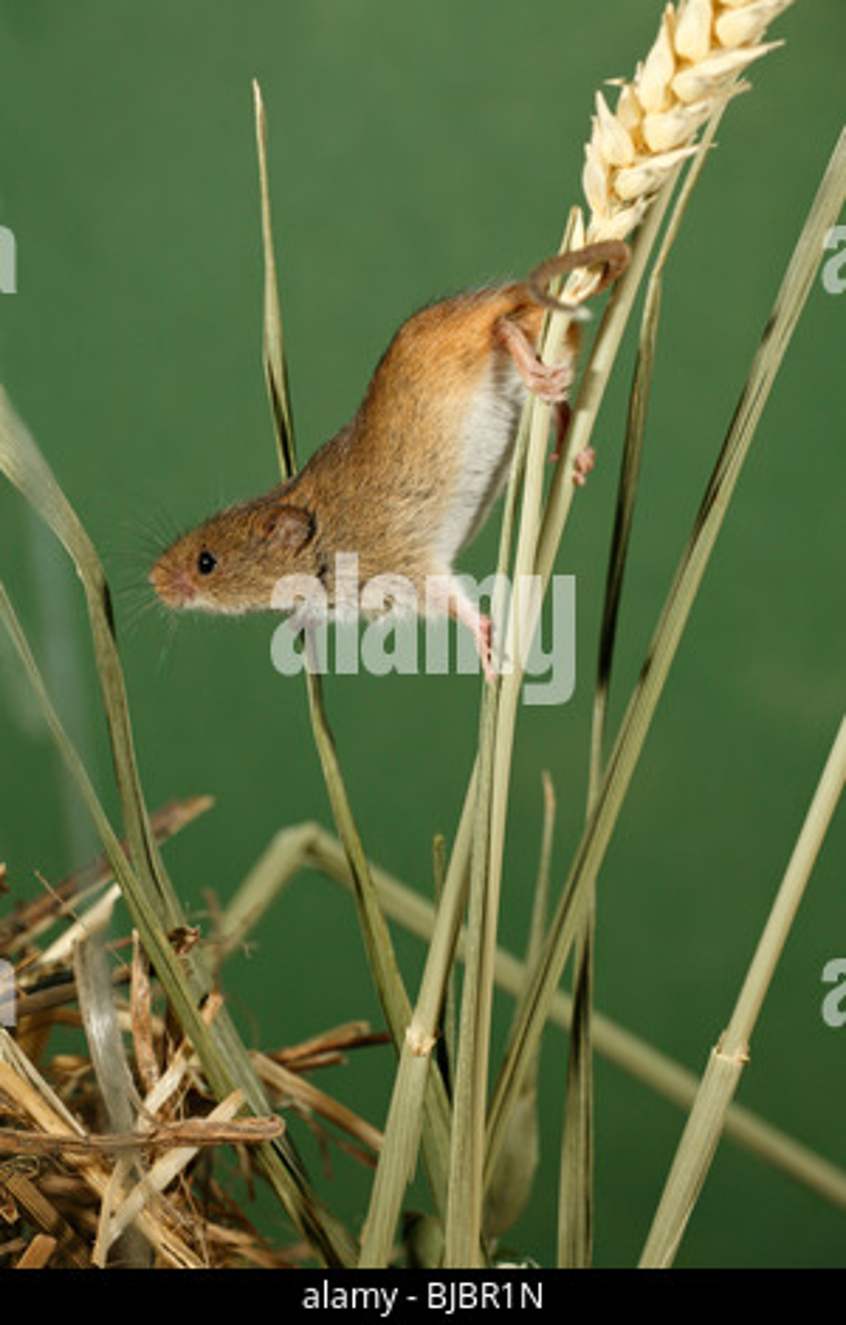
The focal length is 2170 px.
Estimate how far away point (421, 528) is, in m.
0.242
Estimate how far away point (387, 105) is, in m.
0.332
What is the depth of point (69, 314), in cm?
32.0
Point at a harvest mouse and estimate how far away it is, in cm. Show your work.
Pixel: (399, 469)
Edge pixels: (207, 610), (624, 255)
Size in pixels = sqrt((624 - 207)**2 + (610 - 255)**2) = 548 px
Actual size ~ 6.1 cm
Distance = focal length * actual size / size in pixels = 2170 * 6.1 / 548 = 24.2 cm
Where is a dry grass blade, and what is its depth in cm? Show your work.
Pixel: (602, 697)
Edge pixels: (559, 1264), (720, 105)
Size in pixels = sqrt((720 - 559)**2 + (1264 - 105)**2) = 1170 px
Actual size ~ 13.7 cm
Distance = focal length * actual size / size in pixels = 2170 * 13.7 / 1170 = 25.4 cm
